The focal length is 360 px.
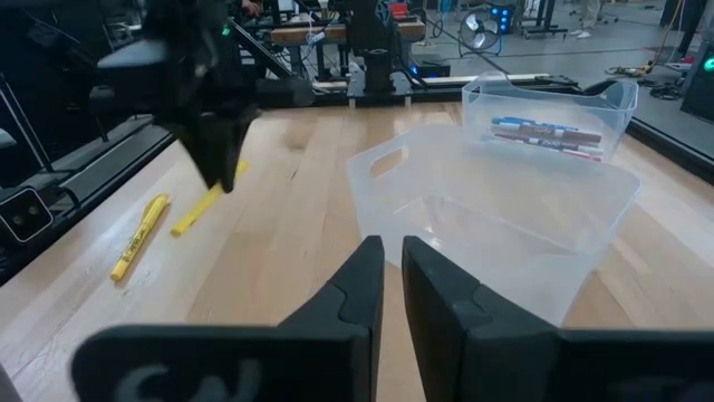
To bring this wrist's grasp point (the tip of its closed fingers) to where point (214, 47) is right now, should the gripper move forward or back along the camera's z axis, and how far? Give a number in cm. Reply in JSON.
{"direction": "forward", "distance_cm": 15.6}

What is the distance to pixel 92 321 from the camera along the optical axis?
27.9 cm

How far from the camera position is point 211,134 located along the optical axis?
29.6 centimetres

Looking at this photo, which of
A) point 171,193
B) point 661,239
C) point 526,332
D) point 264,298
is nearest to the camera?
point 526,332

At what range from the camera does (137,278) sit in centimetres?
31.9

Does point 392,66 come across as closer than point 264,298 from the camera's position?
No

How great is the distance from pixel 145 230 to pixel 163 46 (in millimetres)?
210

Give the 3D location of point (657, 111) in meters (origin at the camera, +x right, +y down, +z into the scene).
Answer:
(0.524, -0.156, 0.624)

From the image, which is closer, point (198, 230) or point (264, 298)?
point (264, 298)

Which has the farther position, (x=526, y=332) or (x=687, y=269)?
(x=687, y=269)

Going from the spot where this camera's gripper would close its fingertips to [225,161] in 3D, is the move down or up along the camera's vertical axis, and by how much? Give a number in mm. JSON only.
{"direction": "up", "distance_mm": 52}

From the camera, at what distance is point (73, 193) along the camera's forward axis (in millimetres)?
436

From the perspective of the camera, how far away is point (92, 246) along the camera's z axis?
36.4cm

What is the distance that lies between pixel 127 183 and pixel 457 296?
1.763ft

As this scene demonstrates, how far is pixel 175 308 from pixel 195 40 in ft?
0.670

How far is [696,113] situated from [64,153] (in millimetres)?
1064

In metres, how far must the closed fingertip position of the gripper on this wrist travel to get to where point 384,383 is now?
0.151

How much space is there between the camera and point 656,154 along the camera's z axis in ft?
1.646

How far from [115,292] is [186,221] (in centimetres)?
10.6

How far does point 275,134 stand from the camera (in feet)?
2.069

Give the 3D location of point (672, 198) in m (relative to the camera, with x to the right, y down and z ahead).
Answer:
(0.354, -0.002, 0.403)

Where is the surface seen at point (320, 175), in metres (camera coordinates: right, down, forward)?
(-0.049, -0.032, 0.480)

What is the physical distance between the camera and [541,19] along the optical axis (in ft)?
13.059

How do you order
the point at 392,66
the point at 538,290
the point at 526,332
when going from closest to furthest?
the point at 526,332 → the point at 538,290 → the point at 392,66

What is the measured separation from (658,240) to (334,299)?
400mm

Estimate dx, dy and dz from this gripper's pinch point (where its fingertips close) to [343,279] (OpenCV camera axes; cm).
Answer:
(-1.4, -0.2, -3.3)

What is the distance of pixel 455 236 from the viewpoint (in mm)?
348
